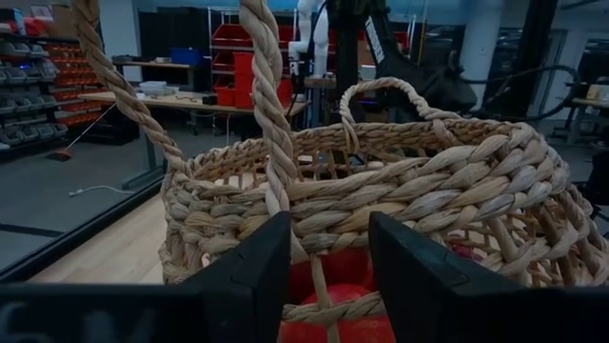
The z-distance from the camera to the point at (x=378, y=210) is 5.0 inches.
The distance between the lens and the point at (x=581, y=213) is 5.7 inches.
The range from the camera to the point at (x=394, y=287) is 3.3 inches.
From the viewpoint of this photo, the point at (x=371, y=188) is 5.1 inches away.
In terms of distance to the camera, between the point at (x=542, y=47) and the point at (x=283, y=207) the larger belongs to the point at (x=542, y=47).
